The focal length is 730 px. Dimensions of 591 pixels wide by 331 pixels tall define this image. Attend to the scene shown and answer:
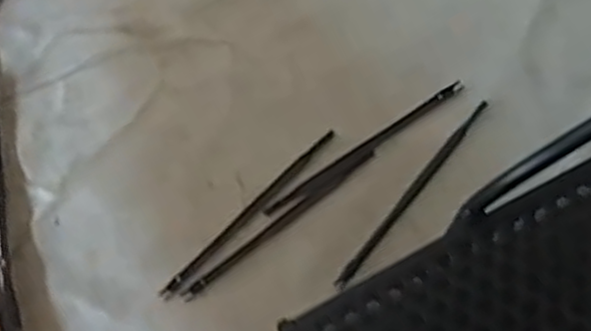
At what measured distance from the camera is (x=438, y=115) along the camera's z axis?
41.7 centimetres

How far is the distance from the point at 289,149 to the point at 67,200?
13.3 centimetres

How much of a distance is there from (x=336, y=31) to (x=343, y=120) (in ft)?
0.175

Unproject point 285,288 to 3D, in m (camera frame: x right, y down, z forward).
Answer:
(-0.006, 0.068, 0.401)

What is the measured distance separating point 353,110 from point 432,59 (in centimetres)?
5.5

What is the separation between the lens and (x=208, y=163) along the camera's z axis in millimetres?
429

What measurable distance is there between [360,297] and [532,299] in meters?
0.075

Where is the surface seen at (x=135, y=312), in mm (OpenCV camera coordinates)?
(-90, 83, 415)

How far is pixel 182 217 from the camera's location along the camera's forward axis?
42.3 cm

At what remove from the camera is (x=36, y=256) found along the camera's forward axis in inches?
16.83

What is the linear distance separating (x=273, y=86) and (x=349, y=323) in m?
0.165

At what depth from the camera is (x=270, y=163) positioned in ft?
1.389

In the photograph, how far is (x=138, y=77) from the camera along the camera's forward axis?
0.449 meters

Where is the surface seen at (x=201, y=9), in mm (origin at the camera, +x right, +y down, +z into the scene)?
(-57, -95, 449)

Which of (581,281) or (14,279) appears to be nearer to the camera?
(581,281)

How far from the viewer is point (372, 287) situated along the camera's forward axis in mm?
321

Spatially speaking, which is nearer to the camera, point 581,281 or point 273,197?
point 581,281

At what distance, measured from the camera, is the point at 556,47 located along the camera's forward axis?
422 mm

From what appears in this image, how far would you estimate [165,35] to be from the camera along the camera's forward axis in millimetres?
450

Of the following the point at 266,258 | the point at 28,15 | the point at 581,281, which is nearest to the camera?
the point at 581,281

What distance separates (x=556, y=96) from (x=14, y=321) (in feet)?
1.093

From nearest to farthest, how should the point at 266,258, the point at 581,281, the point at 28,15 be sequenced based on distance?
the point at 581,281 < the point at 266,258 < the point at 28,15
